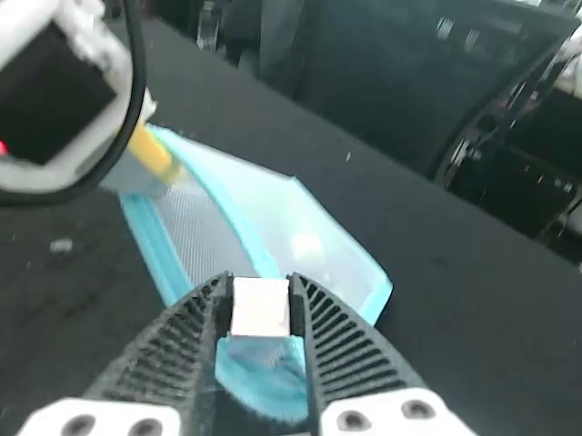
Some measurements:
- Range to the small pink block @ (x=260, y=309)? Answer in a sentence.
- I'd say 124 millimeters.
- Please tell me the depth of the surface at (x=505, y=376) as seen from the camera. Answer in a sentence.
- The surface at (x=505, y=376) sits about 278 millimeters away.
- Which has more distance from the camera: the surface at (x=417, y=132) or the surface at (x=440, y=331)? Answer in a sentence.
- The surface at (x=417, y=132) lies farther out.
